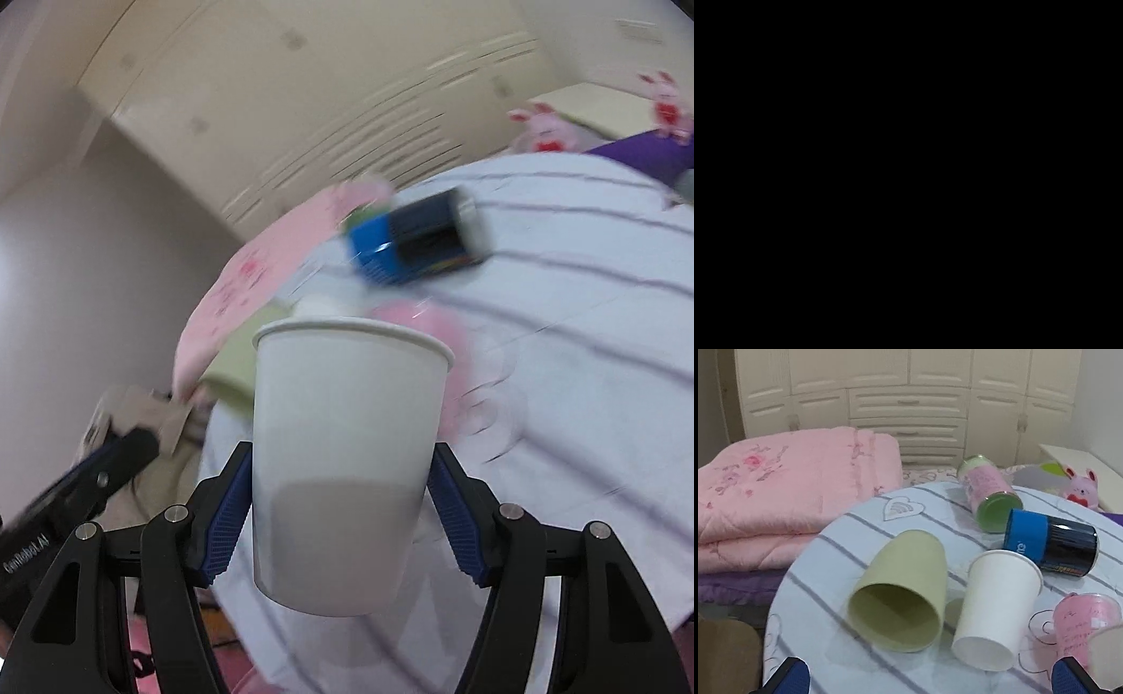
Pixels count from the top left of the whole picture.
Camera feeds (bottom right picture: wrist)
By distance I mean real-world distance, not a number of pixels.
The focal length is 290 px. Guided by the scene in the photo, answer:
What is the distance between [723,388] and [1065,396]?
3411mm

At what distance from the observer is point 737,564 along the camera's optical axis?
30.16 inches

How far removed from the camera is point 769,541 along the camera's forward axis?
77.2 cm

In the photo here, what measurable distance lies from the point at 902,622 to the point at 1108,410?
1.852 metres

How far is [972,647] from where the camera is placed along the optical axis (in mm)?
200

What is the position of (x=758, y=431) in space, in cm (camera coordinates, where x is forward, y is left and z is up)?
(185.3, 108.4, 69.1)

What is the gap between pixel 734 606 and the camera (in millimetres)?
866

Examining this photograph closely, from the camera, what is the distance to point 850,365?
5.525 feet

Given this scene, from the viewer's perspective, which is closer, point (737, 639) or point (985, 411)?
point (737, 639)

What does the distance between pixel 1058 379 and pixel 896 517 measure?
6.413 feet

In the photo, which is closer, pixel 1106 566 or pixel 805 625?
pixel 805 625

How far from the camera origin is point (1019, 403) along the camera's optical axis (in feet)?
5.990

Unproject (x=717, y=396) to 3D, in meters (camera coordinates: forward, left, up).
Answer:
(2.649, 2.212, 1.560)

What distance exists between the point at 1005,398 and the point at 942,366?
47.1cm

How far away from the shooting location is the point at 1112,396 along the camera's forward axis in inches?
53.20

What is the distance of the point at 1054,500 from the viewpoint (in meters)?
0.473

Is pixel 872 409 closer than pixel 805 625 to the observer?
No
